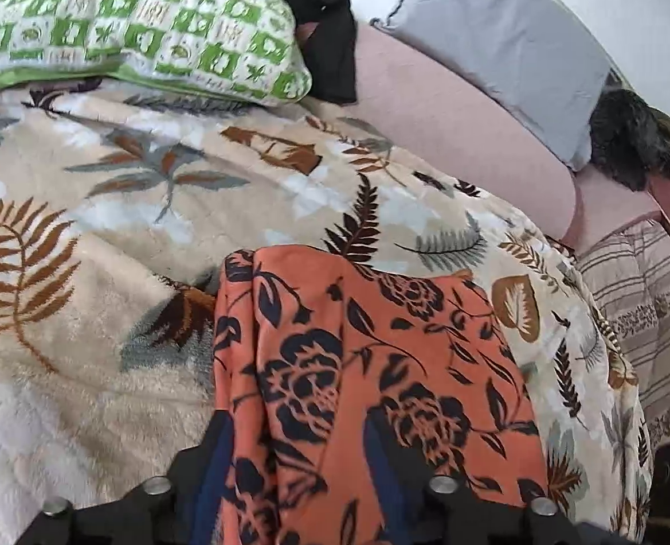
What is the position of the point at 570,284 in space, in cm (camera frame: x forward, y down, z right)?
(69.7, 0.5, 55.6)

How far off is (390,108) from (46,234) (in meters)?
0.535

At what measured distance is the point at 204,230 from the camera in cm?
27.2

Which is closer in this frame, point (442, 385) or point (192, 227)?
point (442, 385)

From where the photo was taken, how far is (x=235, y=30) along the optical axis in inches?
13.29

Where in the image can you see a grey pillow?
(497,31)

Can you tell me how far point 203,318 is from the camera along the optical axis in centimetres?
21.3

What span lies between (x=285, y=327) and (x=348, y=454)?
73mm

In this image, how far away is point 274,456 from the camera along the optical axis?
0.143 m

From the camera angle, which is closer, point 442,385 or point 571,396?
point 442,385

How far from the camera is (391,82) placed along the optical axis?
0.542 meters

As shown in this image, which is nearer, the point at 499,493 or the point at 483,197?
the point at 499,493

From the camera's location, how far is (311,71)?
0.495 m

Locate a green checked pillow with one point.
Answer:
(137, 31)

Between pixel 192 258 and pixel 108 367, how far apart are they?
10.9cm

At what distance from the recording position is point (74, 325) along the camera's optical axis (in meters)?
0.164

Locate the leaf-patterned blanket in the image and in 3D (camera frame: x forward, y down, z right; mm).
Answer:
(39, 335), at (143, 29, -164)

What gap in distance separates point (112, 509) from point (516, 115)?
0.893 metres

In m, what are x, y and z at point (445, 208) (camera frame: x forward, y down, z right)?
(0.531, -0.104, 0.173)

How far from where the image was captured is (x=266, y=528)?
12.1 cm
